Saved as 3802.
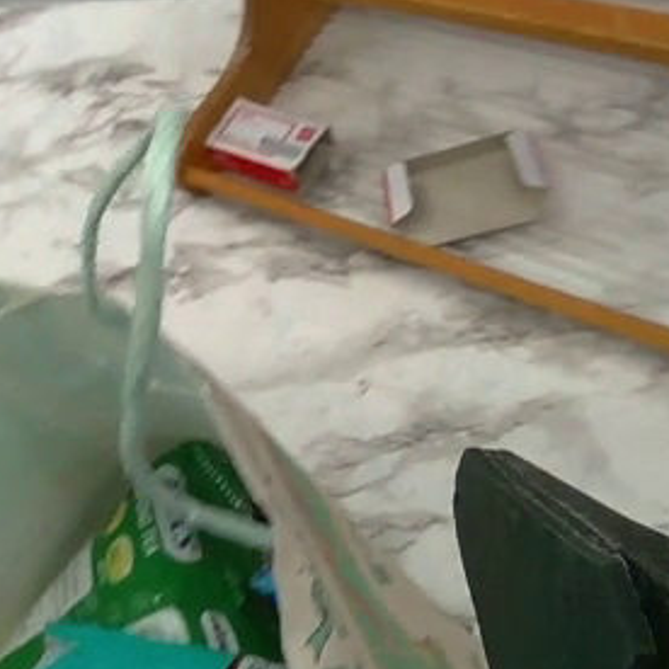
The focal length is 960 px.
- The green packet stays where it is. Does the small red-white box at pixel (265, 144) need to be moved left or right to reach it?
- left
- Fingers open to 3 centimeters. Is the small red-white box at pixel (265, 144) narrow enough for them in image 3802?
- no
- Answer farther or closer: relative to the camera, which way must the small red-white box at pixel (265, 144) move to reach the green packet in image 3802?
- closer
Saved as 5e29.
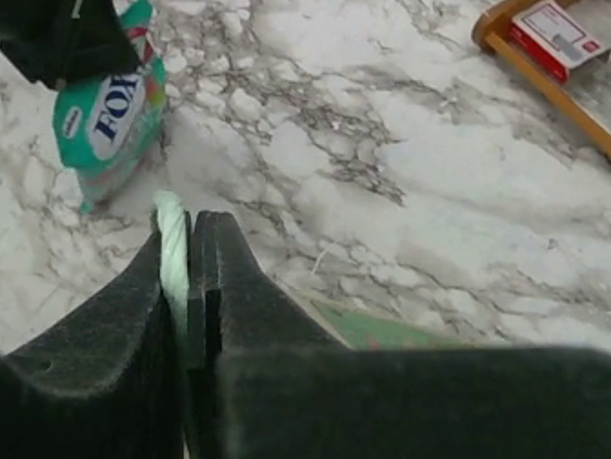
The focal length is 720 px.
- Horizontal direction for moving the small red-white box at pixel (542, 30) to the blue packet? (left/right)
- left
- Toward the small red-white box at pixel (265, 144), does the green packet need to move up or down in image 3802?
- up
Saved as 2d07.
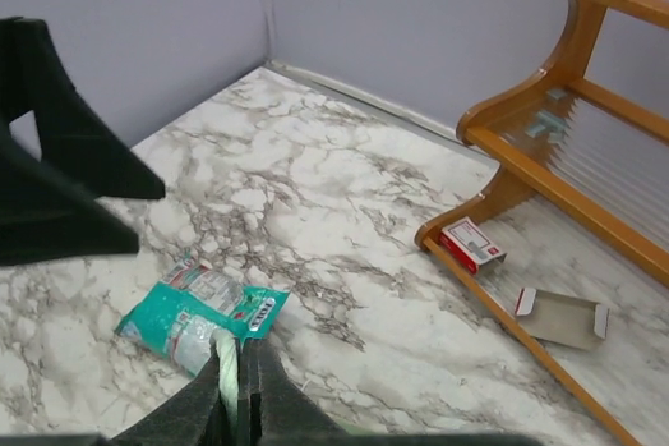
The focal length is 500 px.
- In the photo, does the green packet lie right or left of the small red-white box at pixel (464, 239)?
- left
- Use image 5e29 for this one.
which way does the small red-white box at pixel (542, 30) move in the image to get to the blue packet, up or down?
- down
